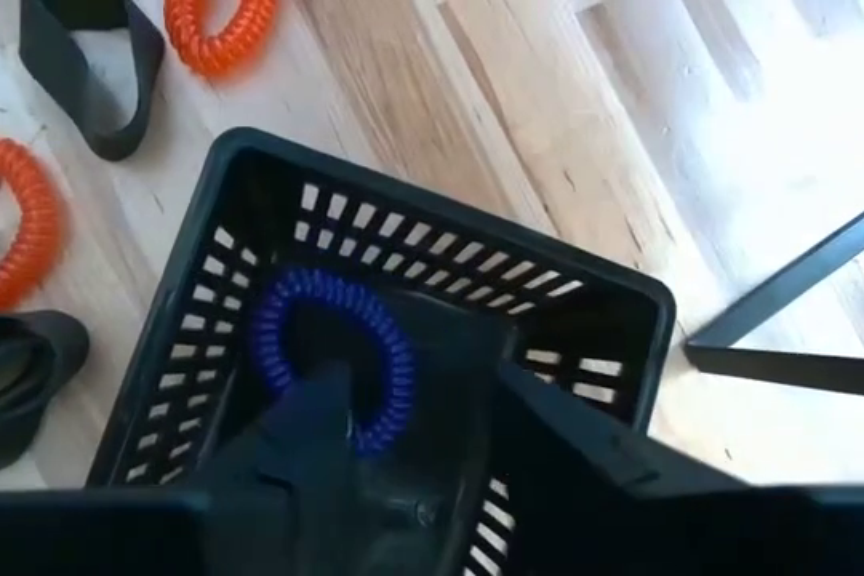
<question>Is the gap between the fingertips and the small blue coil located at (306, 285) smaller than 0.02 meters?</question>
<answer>nope</answer>
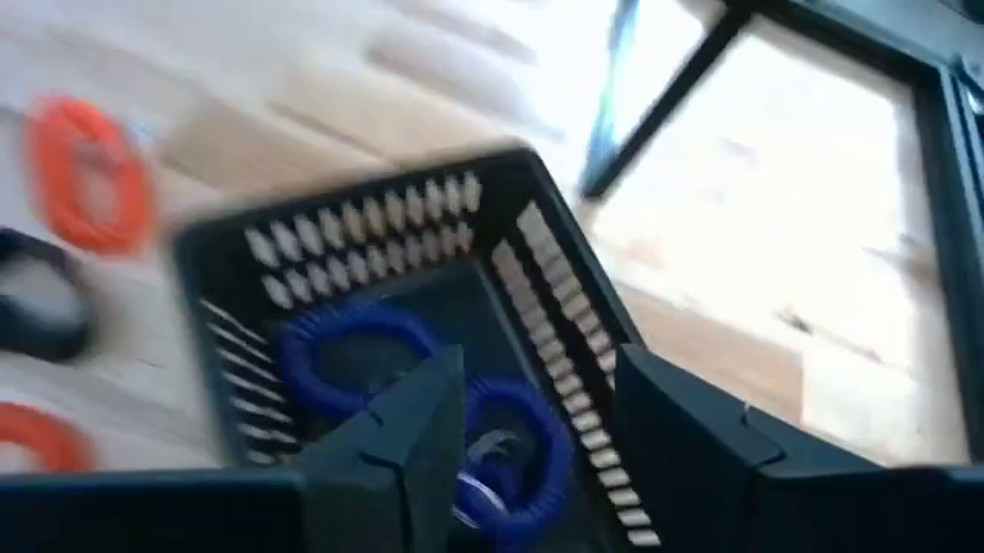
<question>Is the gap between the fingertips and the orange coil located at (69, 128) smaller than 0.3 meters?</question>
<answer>yep</answer>
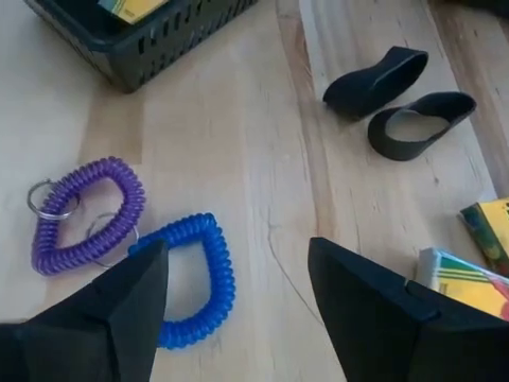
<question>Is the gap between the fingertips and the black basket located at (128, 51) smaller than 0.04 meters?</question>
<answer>nope</answer>
